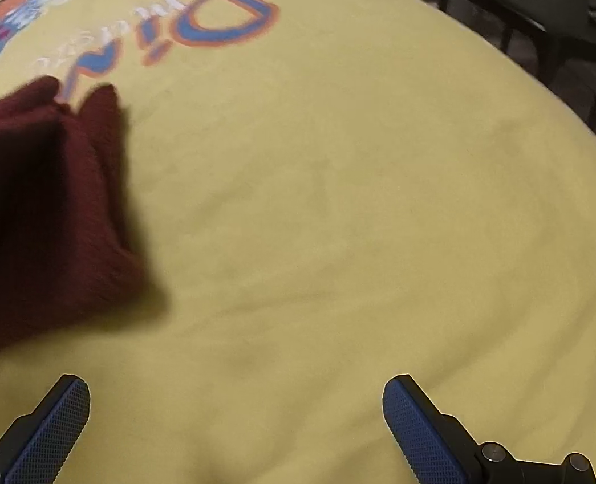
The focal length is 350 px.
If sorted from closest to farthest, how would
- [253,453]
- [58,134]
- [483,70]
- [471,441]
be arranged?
[471,441] < [253,453] < [58,134] < [483,70]

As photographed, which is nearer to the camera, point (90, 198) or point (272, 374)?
point (272, 374)

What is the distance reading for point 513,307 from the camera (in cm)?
16.2

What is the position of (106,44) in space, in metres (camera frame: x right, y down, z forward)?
(-0.234, -0.268, 0.360)

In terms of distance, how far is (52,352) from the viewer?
172mm

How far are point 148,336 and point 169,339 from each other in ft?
0.042

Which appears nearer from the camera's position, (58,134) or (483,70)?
(58,134)

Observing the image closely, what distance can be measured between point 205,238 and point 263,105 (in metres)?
0.115

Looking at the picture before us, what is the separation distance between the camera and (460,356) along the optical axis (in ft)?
0.507

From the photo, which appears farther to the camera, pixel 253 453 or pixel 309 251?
pixel 309 251

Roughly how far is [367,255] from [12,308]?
227mm

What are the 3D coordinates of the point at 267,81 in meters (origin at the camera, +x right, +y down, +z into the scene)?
(-0.020, -0.130, 0.262)

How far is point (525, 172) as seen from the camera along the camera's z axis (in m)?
0.205

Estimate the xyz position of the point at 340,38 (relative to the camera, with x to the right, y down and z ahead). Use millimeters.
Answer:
(47, -192, 293)

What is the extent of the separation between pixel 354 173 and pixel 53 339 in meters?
0.216

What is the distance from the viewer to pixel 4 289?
0.583ft

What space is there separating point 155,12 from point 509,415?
580mm

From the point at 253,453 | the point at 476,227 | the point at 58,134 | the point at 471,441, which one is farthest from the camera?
the point at 58,134

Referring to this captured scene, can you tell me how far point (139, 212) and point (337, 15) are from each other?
0.292m

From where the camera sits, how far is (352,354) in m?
0.161

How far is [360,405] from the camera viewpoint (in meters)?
0.149

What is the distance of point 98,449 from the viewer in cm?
14.4

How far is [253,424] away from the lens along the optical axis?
14.8 centimetres
